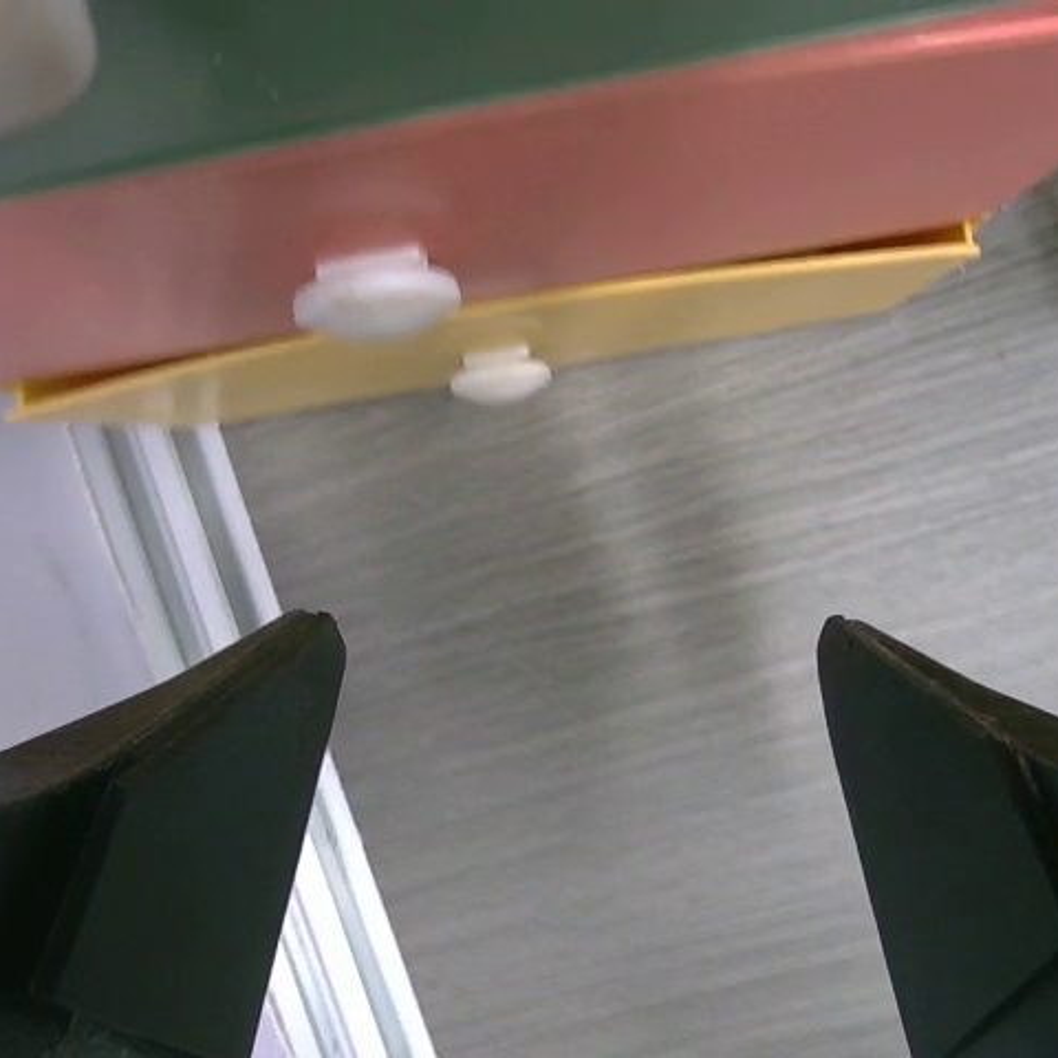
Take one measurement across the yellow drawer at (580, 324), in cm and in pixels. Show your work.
Physical span ≈ 18.4 cm
Opposite edges: (17, 420), (975, 257)
Apparent span = sqrt((975 - 17)^2 + (420 - 257)^2) = 972 px
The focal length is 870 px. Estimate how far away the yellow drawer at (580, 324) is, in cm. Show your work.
Distance = focal length * physical span / apparent span = 870 * 18.4 / 972 = 16.5 cm
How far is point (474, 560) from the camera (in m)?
0.23
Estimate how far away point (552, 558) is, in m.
0.23
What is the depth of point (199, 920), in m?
0.10
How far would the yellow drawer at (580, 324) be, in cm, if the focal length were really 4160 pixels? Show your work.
Distance = focal length * physical span / apparent span = 4160 * 18.4 / 972 = 78.7 cm
